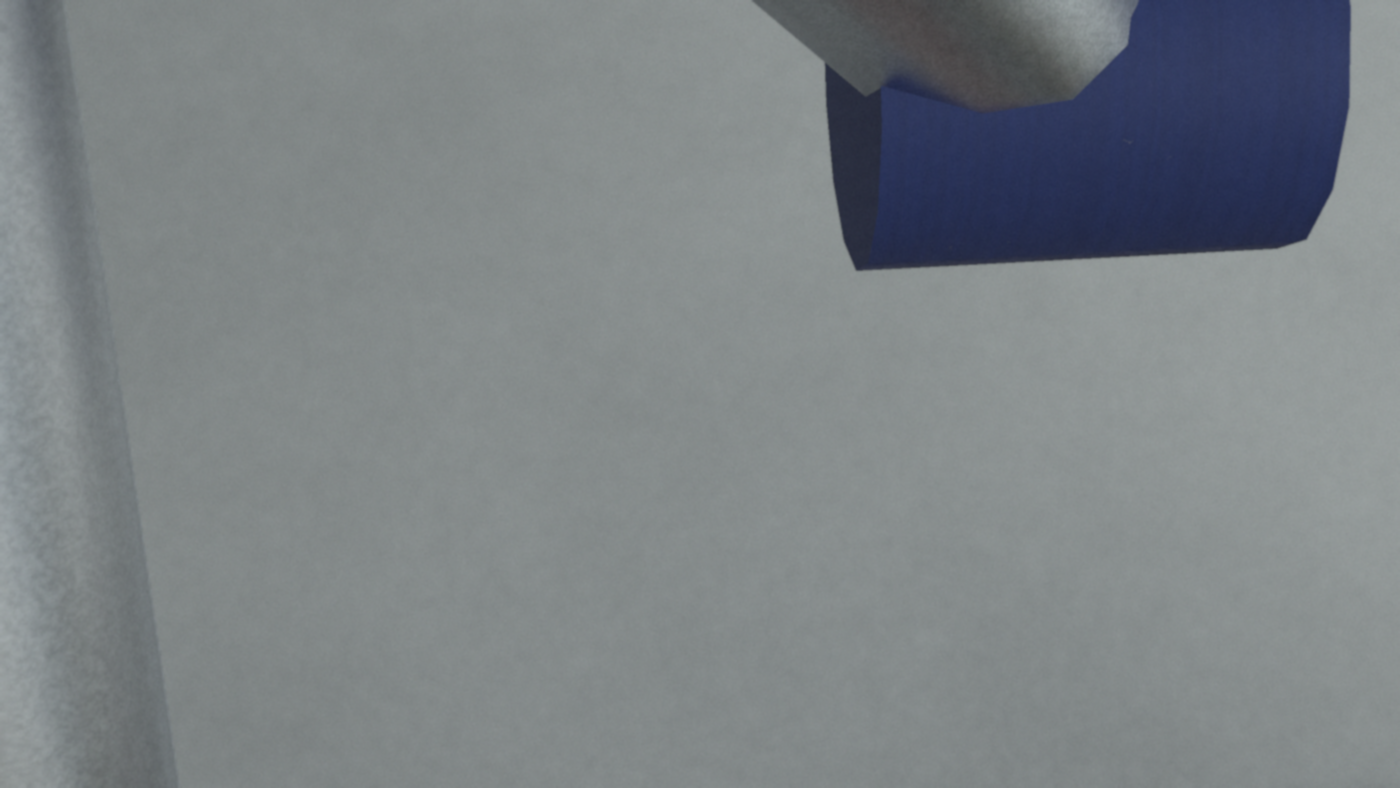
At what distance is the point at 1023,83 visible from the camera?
288 millimetres

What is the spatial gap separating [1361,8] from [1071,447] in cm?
20.9

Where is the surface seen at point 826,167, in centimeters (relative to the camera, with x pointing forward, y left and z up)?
(62.1, -3.6, 6.5)

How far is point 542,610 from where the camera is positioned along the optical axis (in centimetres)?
51.8

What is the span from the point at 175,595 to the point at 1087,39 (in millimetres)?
307

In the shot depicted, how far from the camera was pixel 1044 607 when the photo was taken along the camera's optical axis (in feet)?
1.71

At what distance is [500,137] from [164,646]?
191 mm

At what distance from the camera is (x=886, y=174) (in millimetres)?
296

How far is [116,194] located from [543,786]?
0.23m

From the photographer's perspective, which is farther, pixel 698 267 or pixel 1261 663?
pixel 698 267

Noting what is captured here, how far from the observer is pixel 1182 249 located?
320mm

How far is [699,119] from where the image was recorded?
63.4 cm

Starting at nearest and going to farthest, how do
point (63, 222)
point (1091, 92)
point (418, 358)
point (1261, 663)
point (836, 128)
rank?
point (63, 222), point (1091, 92), point (836, 128), point (1261, 663), point (418, 358)

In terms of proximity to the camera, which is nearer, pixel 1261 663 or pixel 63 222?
pixel 63 222

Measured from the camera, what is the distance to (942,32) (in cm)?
27.7

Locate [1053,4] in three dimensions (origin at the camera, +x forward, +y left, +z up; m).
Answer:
(0.280, -0.046, 0.050)

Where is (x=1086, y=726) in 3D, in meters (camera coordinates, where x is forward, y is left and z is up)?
(0.498, -0.089, -0.077)

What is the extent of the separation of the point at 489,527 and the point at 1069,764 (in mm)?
151

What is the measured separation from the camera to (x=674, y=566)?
1.729 feet

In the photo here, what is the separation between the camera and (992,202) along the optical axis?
0.30 meters

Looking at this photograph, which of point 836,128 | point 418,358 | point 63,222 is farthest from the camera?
point 418,358

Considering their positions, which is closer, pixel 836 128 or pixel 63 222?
pixel 63 222

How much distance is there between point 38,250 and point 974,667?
34.7 centimetres
